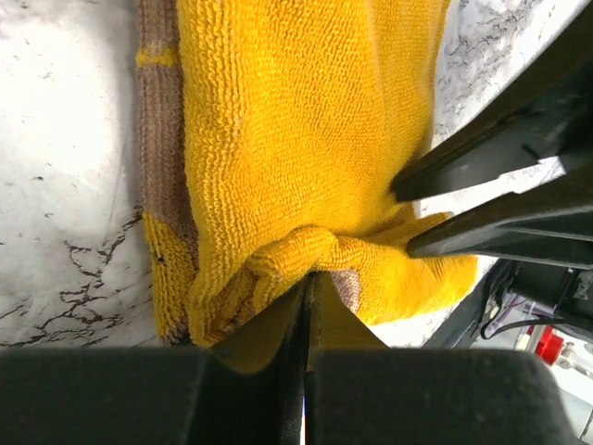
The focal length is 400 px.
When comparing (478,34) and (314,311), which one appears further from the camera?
(478,34)

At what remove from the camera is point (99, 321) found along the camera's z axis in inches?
4.36

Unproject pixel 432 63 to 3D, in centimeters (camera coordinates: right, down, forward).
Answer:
(6.1, -7.2, 17.7)

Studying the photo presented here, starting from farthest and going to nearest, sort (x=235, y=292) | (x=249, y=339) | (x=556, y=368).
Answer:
(x=556, y=368) → (x=235, y=292) → (x=249, y=339)

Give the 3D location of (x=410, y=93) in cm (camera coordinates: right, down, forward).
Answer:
(4.8, -5.5, 16.7)

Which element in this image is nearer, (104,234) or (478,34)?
(104,234)

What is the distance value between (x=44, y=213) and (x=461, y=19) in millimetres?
199

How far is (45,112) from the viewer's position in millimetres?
85

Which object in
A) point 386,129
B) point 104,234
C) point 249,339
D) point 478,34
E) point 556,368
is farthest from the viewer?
point 556,368

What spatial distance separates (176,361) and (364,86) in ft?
0.406

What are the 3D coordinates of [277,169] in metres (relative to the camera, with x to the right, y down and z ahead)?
(-0.005, -0.016, 0.121)

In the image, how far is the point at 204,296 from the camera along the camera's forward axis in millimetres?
115

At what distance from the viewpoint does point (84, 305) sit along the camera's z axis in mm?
106

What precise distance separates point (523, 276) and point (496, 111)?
1.402 ft

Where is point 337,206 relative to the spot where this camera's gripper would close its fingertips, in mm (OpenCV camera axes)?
(11, -26, 2)

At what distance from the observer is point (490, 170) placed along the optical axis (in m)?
0.165

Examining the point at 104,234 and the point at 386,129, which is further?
the point at 386,129

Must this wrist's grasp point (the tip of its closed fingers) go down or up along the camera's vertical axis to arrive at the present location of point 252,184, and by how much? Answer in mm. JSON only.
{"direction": "up", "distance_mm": 31}

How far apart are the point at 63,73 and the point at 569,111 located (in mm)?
156

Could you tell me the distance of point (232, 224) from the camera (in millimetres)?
110

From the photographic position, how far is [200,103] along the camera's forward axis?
0.319 ft

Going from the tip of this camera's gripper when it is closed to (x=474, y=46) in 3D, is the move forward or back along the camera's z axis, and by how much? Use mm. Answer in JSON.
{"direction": "forward", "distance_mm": 67}

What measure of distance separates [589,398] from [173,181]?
5.445ft

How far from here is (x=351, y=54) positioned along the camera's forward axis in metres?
0.129

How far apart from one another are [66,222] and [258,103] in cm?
5.4

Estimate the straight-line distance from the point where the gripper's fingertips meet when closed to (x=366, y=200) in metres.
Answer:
0.041

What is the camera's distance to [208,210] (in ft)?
0.344
